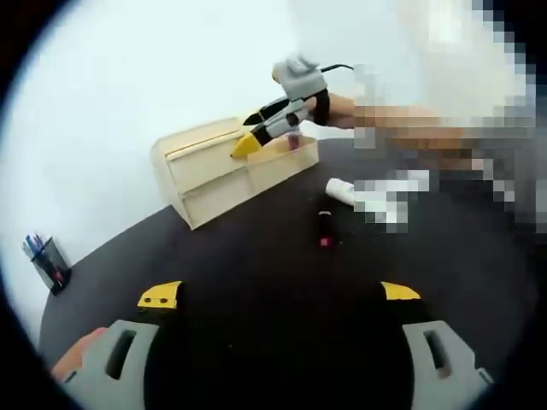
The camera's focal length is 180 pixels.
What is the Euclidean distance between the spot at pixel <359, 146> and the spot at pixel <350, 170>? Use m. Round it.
0.27 m
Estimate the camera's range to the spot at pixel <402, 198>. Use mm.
218 mm
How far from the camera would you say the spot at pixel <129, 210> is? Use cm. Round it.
33 cm
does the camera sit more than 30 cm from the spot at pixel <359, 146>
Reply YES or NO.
YES
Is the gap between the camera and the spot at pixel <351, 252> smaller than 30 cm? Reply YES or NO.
YES
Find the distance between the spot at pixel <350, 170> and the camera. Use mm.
362 mm
